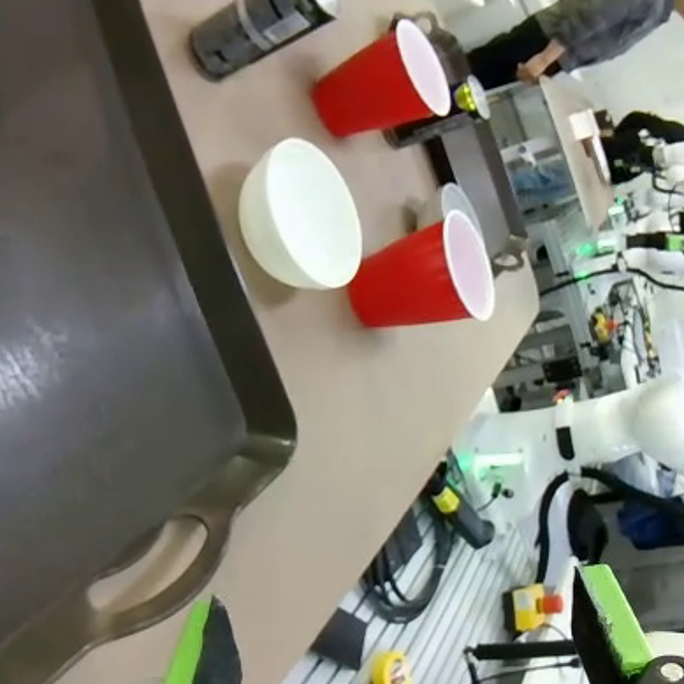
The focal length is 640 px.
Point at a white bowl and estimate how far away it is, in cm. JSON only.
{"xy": [299, 224], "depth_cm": 46.4}
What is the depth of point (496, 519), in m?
1.090
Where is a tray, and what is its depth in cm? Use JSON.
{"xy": [46, 382], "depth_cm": 28.3}
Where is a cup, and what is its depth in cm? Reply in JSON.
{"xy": [433, 276], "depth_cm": 51.1}
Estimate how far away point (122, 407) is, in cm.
32.3
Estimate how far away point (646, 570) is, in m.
3.964
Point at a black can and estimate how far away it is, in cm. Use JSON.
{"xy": [292, 4], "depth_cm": 39.1}
